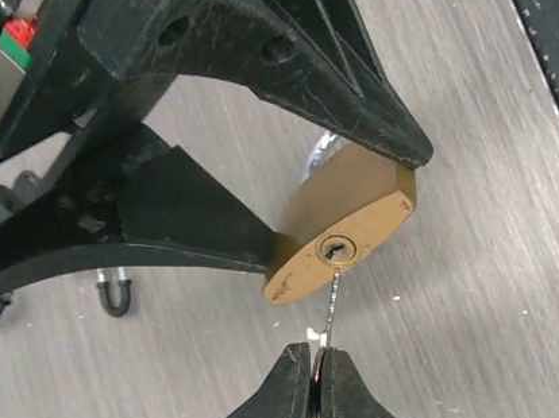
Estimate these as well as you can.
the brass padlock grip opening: 62 millimeters
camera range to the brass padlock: 188 millimeters
